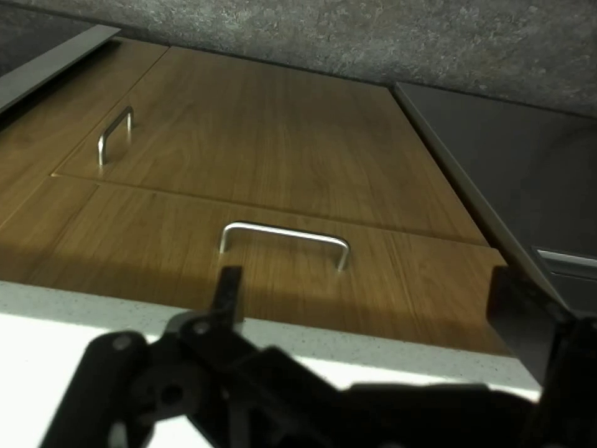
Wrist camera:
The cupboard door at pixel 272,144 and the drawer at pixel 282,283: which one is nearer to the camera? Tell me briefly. The drawer is nearer.
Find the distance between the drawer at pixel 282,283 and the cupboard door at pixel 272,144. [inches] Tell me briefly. Looks like 11.2 inches.
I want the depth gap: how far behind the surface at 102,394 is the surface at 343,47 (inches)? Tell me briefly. 35.3 inches behind.
